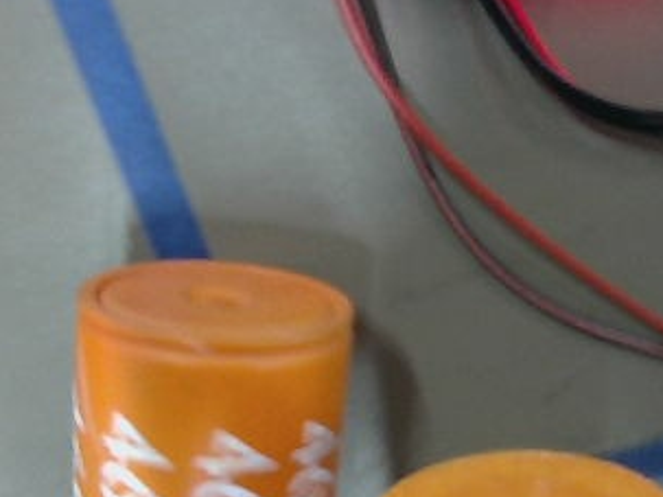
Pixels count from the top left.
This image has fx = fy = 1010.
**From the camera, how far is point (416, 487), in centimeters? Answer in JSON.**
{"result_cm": 14.4}

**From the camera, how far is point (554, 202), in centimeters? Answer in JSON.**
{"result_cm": 19.2}

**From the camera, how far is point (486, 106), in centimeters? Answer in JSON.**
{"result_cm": 18.9}

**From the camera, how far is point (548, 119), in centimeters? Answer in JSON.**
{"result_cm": 18.8}

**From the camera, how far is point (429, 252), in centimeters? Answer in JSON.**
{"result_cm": 19.6}

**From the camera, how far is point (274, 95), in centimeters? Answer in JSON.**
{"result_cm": 19.1}

